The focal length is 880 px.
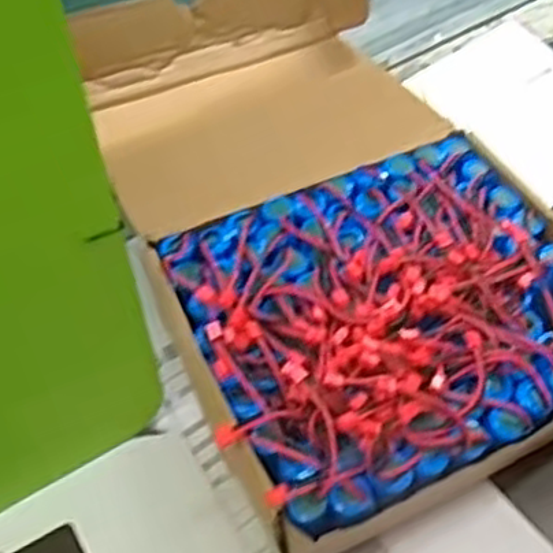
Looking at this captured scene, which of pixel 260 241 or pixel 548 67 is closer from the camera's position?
pixel 260 241

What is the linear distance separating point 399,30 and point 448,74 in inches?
2.59

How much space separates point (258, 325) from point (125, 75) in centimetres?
20.2

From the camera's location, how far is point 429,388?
31.8 centimetres

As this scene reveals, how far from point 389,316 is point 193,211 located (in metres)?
0.118

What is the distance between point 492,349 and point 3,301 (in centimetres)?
47.3

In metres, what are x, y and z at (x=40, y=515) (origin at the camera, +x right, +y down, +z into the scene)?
(-0.092, 0.093, 0.357)

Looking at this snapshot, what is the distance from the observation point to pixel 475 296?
1.146ft

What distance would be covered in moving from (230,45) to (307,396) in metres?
0.257

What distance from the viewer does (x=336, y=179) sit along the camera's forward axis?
1.286ft

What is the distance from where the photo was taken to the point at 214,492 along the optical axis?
36.4cm

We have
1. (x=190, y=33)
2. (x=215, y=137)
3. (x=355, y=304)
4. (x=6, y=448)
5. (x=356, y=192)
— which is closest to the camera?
(x=355, y=304)

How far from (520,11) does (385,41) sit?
0.090m

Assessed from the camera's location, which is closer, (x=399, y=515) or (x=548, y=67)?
(x=399, y=515)

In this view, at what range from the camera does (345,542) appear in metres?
0.353

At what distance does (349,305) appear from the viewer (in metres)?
0.340

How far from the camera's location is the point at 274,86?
1.506ft

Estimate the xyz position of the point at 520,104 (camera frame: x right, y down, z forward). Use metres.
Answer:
(0.142, -0.100, 0.497)

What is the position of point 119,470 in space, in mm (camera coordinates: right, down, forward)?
(-64, 79, 368)

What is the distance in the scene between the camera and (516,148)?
0.481 m

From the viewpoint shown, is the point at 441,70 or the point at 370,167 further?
the point at 441,70

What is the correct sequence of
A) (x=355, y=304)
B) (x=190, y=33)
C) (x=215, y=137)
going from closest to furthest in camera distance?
1. (x=355, y=304)
2. (x=215, y=137)
3. (x=190, y=33)

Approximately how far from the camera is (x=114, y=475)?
367 millimetres
